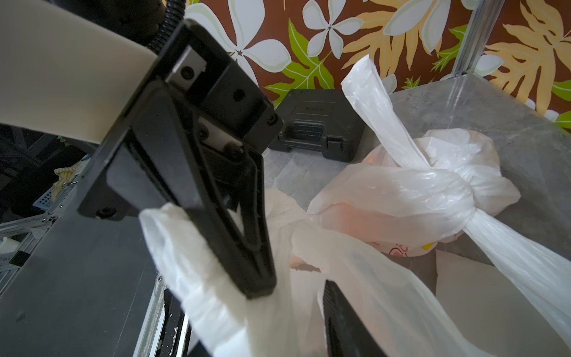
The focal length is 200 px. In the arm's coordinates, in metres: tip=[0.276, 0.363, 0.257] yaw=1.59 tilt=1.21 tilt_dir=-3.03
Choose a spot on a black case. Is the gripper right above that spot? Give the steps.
Black case: pixel (324, 127)
Going straight down, the gripper lands at: (285, 292)
Error right in the image ≈ 0.047 m
Error up in the image ≈ 0.355 m
Image right, in the arm's axes = (cos(yaw), sin(yaw)) = (cos(1.59), sin(1.59)) = (-0.019, 1.000)
Image up, in the arm's axes = (-sin(yaw), cos(yaw)) = (-1.000, -0.019)
Move = error right · image right + error up · image up = 0.047 · (-0.019, 1.000) + 0.355 · (-1.000, -0.019) = (-0.356, 0.040) m
Goal = tip + move = (0.276, 0.363) + (-0.356, 0.040) = (-0.080, 0.403) m
Length of the move = √((-0.356)² + 0.040²) = 0.358 m
Lined up (within 0.02 m)? 0.358 ≥ 0.02, so no
